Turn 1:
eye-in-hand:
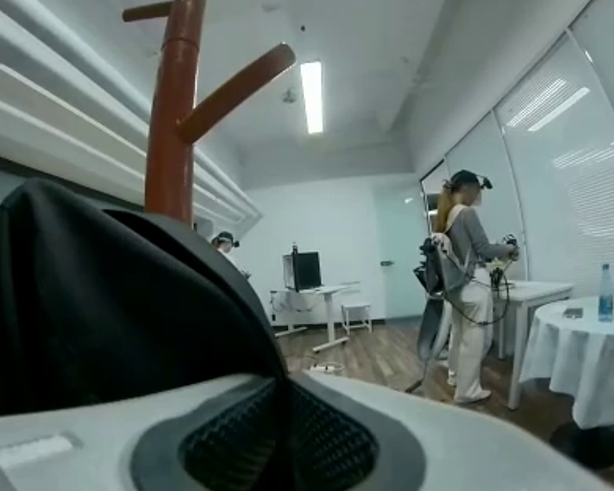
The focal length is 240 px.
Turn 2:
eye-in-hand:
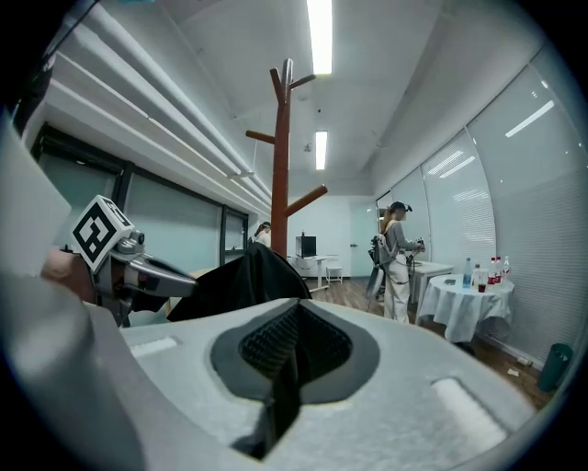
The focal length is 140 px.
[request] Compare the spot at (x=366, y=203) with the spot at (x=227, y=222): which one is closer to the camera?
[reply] The spot at (x=227, y=222).
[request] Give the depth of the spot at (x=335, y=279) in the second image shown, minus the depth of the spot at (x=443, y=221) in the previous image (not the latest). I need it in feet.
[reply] 7.8 ft.
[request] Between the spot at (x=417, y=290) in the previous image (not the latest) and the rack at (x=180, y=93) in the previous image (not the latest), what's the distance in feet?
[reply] 14.5 ft.
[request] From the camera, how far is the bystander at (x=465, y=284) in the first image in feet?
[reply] 4.9 ft.
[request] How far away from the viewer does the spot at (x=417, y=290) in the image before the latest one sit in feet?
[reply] 13.0 ft.
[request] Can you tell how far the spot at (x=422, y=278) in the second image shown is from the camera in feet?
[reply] 4.2 ft.
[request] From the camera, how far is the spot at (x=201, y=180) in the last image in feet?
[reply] 5.2 ft.
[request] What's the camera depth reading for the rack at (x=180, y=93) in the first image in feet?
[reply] 0.5 ft.
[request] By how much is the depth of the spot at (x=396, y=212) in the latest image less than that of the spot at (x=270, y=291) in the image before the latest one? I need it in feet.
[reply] 8.4 ft.
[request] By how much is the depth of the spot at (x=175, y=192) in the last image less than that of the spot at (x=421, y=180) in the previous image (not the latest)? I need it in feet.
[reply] 8.4 ft.
